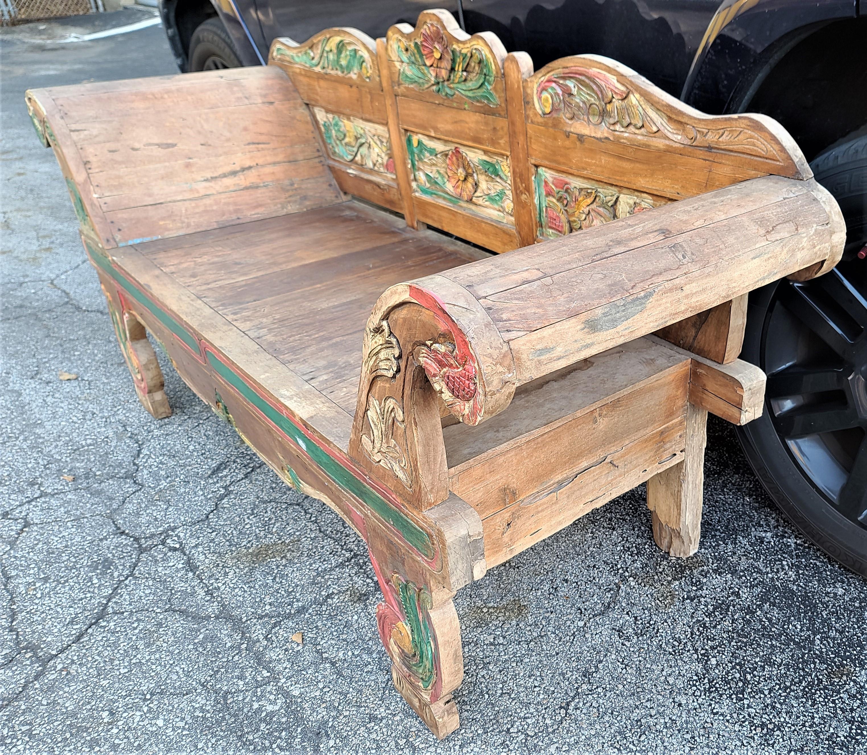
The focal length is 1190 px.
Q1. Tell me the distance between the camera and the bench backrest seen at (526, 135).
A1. 2.66 meters

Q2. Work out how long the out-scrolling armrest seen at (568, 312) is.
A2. 0.84 meters

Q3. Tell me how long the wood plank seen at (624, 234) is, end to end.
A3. 0.60 meters

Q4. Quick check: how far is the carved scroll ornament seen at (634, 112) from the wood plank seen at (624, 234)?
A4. 0.49 meters

